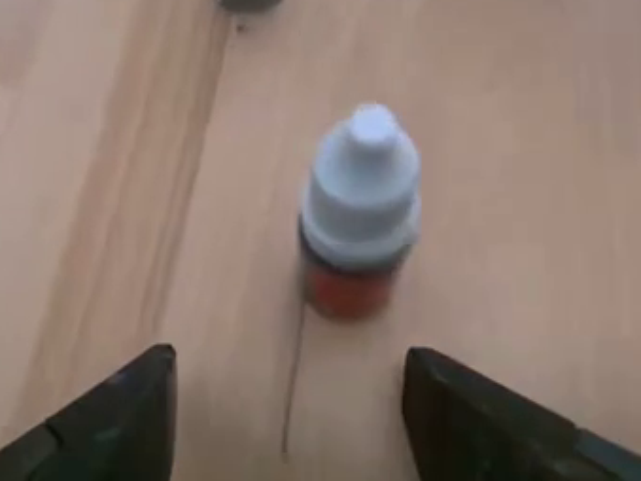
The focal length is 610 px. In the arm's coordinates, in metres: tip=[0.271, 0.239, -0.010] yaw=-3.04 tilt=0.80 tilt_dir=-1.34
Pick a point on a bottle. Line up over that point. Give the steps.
Bottle: at (360, 214)
Spot straight below the gripper: (297, 385)
Offset right in the picture ≈ 0.010 m
Offset up in the picture ≈ 0.014 m
Picture right, in the arm's axes = (cos(yaw), sin(yaw)) = (cos(-3.04), sin(-3.04)) = (-0.995, -0.101)
Picture up, in the arm's axes = (-sin(yaw), cos(yaw)) = (0.101, -0.995)
Move = offset right × picture right + offset up × picture up = 0.010 × (-0.995, -0.101) + 0.014 × (0.101, -0.995) = (-0.009, -0.015) m
Target = tip + move = (0.271, 0.239) + (-0.009, -0.015) = (0.262, 0.224) m
Distance to move = √((-0.009)² + (-0.015)²) = 0.017 m
Lined up already (within 0.02 m)? 0.017 < 0.02, so yes
